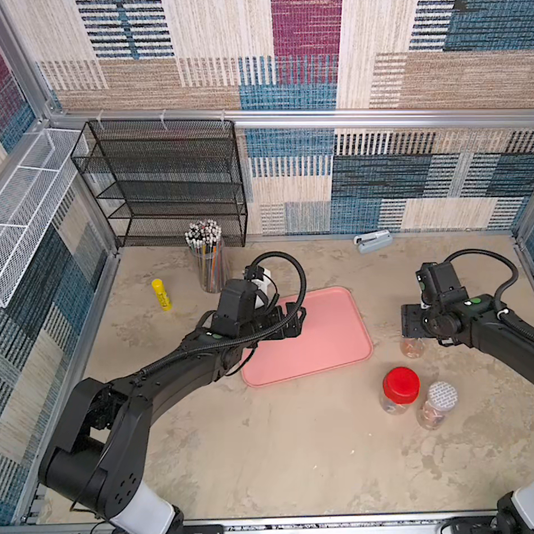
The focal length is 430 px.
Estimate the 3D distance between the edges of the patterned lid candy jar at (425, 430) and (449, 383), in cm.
13.7
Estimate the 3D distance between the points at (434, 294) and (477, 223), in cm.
61.7
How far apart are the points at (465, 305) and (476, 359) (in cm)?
38.8
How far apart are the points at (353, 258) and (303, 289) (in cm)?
49.4
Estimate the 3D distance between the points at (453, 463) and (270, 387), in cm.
40.5
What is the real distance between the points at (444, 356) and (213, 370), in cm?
58.5
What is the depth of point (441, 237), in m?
1.25
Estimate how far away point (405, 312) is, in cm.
85.5
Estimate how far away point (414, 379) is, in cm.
85.5
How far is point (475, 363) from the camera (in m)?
0.98
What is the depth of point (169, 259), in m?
1.20
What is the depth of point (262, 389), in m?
0.94
